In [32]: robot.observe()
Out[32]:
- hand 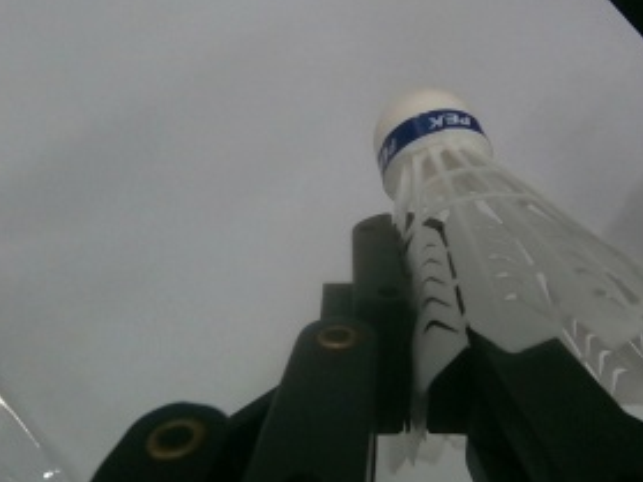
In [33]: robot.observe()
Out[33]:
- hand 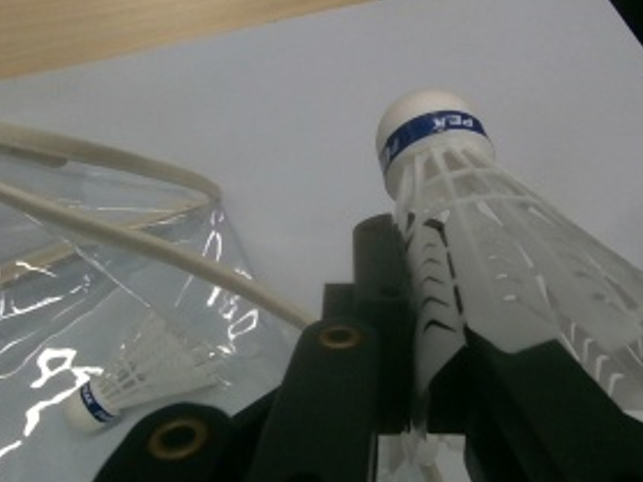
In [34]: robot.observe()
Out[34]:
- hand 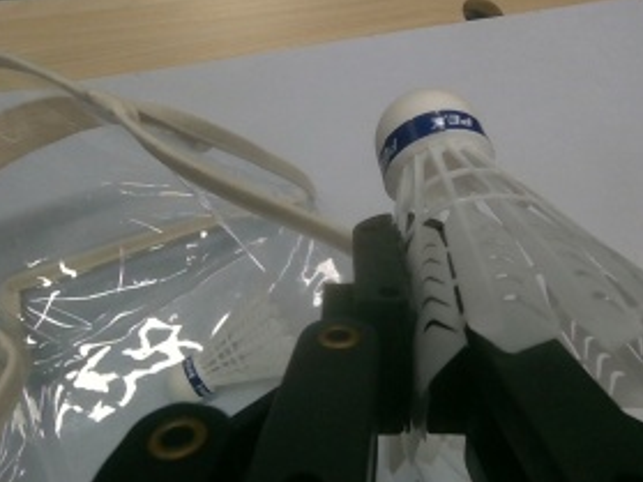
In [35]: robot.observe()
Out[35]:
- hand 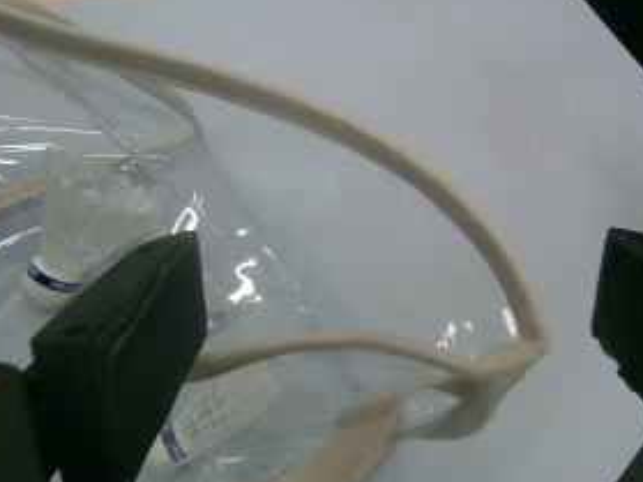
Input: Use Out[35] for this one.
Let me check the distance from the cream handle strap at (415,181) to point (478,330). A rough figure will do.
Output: approx. 0.25 m
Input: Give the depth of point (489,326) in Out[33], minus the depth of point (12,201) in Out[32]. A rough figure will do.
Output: -0.16 m
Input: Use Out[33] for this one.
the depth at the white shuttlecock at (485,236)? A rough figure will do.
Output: approx. 0.09 m
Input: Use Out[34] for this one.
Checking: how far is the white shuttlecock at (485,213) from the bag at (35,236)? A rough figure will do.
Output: approx. 0.31 m
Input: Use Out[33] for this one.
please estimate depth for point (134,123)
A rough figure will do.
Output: approx. 0.36 m
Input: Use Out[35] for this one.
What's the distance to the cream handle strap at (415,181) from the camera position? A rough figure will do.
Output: approx. 0.14 m
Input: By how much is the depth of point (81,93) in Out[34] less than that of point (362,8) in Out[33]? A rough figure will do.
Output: 0.26 m
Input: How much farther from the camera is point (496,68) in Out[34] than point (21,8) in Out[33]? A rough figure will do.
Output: 0.06 m
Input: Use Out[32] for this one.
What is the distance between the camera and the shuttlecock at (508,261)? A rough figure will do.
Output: approx. 0.08 m
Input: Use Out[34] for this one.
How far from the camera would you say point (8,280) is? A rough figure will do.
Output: approx. 0.31 m
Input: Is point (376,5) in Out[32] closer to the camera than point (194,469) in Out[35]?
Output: no
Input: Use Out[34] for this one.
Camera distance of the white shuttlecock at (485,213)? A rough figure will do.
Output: approx. 0.09 m
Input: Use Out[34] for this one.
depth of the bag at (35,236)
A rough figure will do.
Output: approx. 0.33 m
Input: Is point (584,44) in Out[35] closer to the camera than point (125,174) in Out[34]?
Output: no
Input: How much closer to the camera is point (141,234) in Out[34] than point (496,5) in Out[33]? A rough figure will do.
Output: 0.16 m
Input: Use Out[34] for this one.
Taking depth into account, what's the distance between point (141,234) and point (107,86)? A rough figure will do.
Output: approx. 0.12 m
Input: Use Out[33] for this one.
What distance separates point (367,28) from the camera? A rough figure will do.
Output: approx. 0.44 m
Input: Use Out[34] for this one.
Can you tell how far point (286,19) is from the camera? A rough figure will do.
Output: approx. 0.45 m
